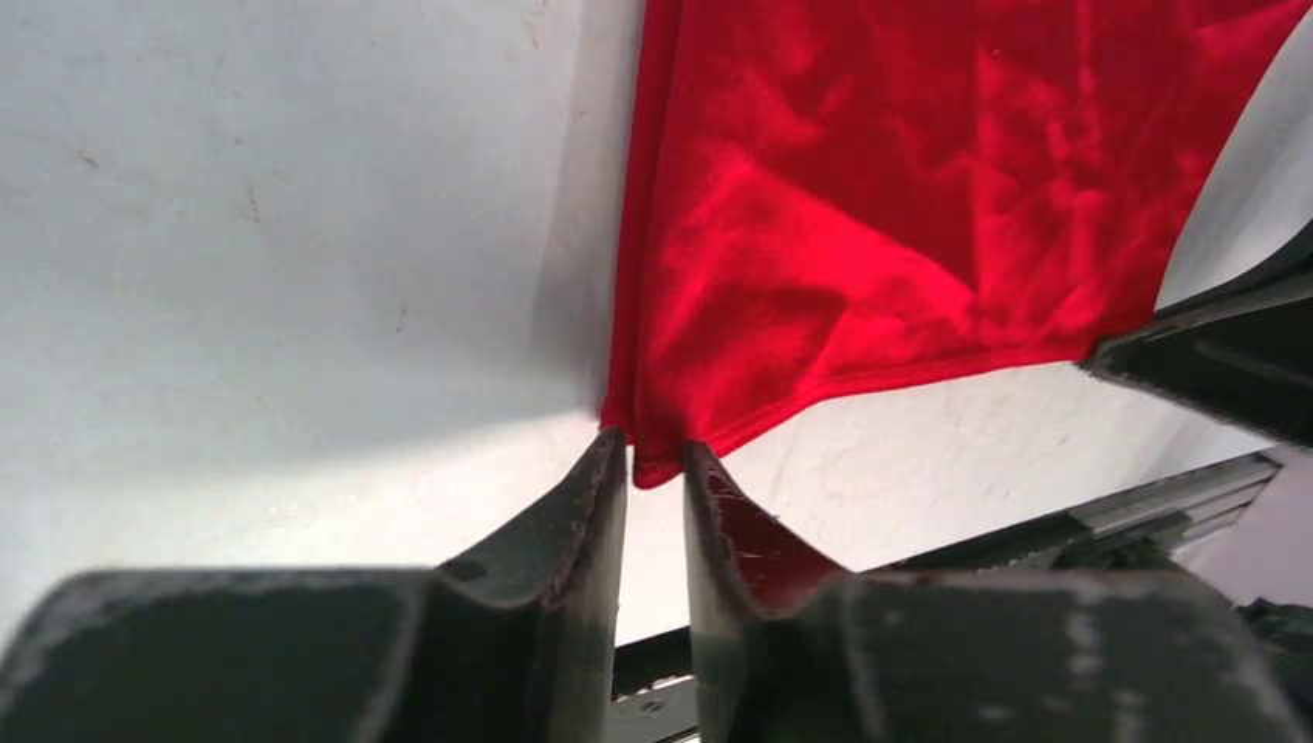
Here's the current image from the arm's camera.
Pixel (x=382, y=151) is 0.000 metres above the table.
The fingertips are 0.020 metres off the table.
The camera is 0.118 metres above the table.
